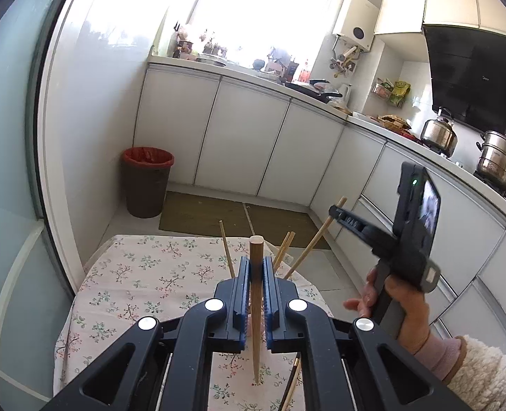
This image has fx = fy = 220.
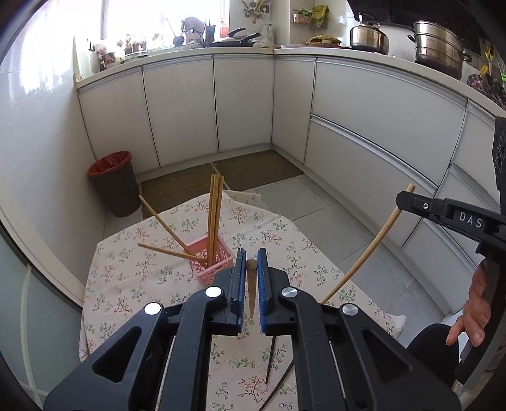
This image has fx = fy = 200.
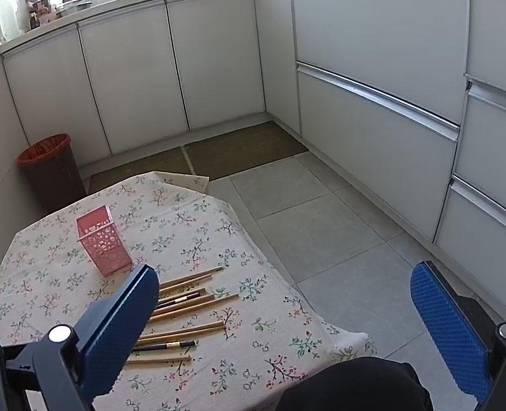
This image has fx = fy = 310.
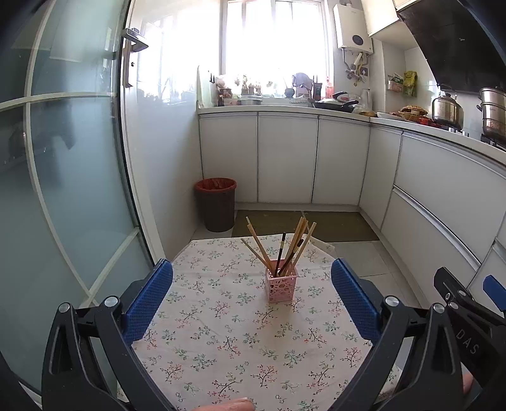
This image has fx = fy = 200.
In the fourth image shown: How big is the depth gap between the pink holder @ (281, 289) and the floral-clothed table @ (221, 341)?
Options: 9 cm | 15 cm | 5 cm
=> 9 cm
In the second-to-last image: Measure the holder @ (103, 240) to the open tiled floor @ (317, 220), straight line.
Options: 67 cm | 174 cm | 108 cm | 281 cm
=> 67 cm
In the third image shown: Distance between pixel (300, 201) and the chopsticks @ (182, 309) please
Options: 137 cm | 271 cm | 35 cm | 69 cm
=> 69 cm
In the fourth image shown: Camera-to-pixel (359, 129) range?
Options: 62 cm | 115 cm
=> 115 cm
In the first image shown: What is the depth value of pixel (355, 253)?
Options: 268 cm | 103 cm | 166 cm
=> 103 cm
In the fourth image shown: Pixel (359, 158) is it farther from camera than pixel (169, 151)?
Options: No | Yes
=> Yes
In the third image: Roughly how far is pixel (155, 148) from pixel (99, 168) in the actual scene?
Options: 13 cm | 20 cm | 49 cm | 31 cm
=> 31 cm
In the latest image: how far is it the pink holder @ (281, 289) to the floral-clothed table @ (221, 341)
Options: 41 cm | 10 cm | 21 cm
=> 21 cm
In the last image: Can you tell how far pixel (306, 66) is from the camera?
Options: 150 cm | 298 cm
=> 150 cm
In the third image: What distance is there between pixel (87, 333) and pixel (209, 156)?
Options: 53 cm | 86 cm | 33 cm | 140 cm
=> 140 cm
